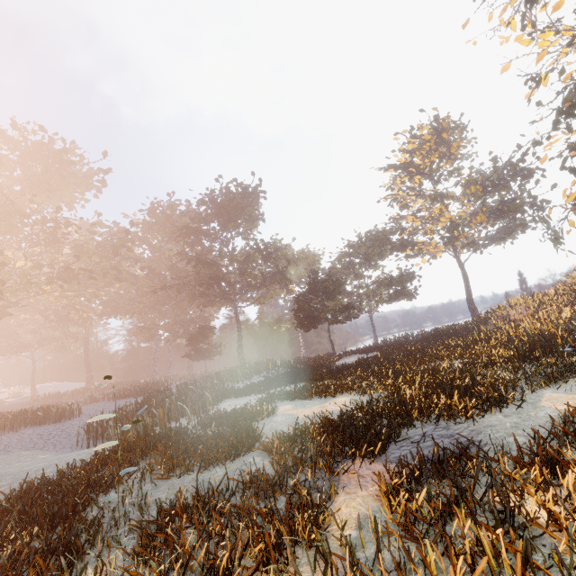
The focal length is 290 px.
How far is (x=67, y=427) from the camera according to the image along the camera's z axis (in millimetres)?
19875

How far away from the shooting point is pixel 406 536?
3.14 metres

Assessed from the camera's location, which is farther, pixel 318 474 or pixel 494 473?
pixel 318 474

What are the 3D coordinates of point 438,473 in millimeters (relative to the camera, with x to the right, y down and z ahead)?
(2249, 2773, 4297)

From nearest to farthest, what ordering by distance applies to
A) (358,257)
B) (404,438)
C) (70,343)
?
(404,438)
(358,257)
(70,343)

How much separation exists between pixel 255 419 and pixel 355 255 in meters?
39.8

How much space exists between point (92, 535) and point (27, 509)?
217 cm

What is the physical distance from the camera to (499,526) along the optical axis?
287 centimetres

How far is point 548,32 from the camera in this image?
2255 cm

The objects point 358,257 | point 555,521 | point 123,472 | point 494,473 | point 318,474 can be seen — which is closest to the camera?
point 555,521

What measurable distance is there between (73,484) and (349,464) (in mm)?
5805

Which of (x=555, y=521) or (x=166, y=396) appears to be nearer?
(x=555, y=521)

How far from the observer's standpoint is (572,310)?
22141mm

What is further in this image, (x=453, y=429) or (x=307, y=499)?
(x=453, y=429)

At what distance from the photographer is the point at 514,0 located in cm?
1800

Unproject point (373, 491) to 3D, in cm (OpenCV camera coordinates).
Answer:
(130, 312, 441)

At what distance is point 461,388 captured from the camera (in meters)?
7.38

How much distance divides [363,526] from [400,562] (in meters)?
0.92

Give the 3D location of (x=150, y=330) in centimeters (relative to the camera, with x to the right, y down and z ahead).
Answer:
(-2588, 806, 5431)

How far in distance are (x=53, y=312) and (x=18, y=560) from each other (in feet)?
183

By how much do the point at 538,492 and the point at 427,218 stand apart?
44117 millimetres

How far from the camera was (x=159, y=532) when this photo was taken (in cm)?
418

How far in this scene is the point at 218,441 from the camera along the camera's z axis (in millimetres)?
7012
